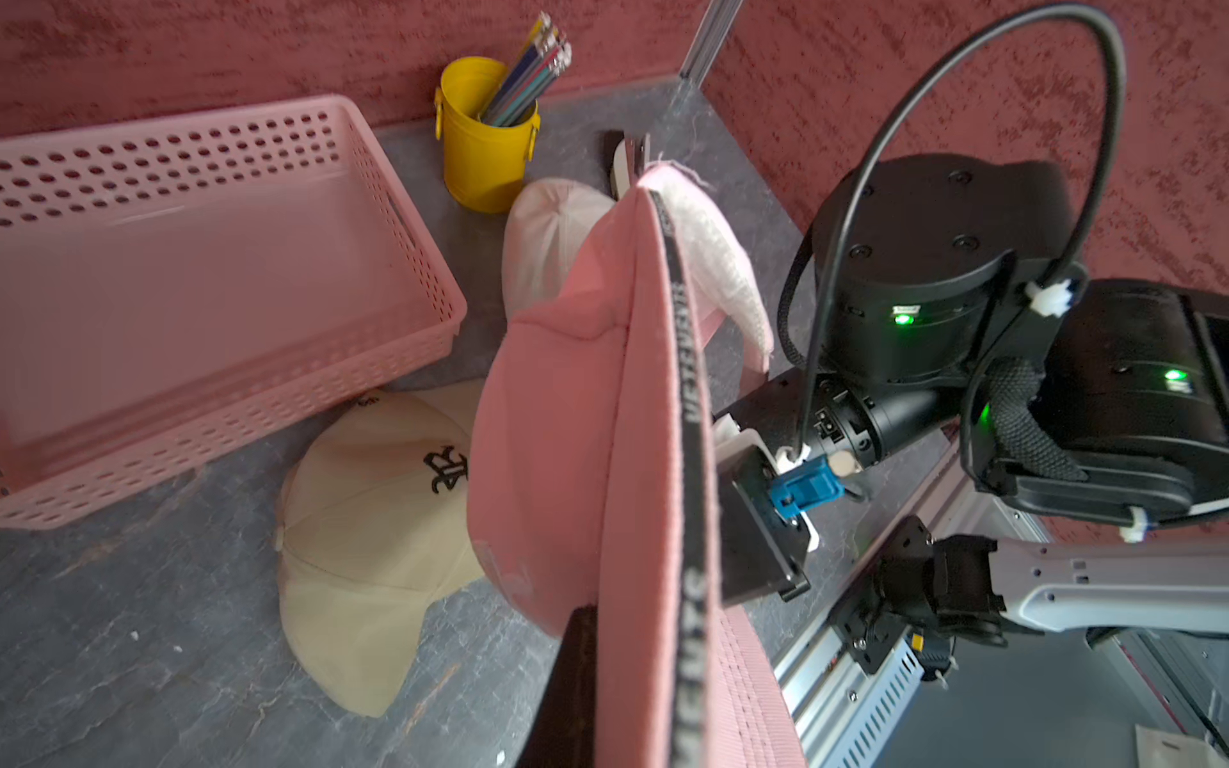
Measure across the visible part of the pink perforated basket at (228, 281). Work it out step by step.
True size ≈ 26.8 cm
Edges: (192, 114), (237, 447)
Size in the image = sqrt((237 - 192)^2 + (447 - 114)^2) = 336 px
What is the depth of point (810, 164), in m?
0.71
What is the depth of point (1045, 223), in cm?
14.1
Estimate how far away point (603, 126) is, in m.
0.65
